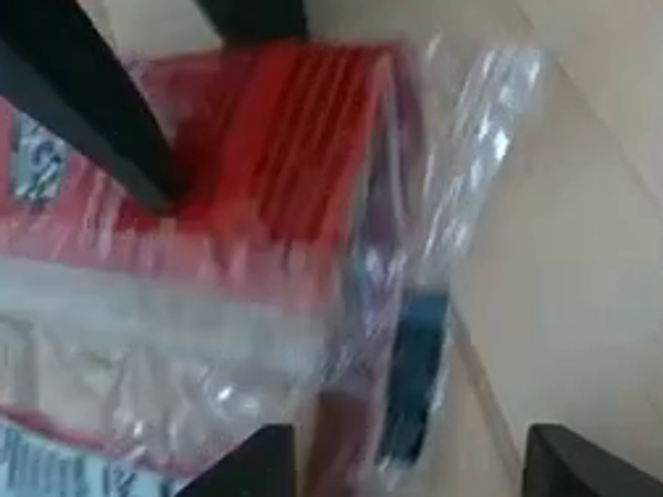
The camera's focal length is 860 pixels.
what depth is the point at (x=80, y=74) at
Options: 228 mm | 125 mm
125 mm
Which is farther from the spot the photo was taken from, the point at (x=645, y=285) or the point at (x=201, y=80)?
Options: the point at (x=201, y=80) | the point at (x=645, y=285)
the point at (x=201, y=80)
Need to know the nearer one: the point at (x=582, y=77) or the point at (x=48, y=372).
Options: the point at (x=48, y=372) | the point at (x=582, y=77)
the point at (x=582, y=77)
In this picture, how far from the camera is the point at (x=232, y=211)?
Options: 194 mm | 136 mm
136 mm
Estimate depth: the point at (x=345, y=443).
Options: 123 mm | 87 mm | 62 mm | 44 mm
123 mm
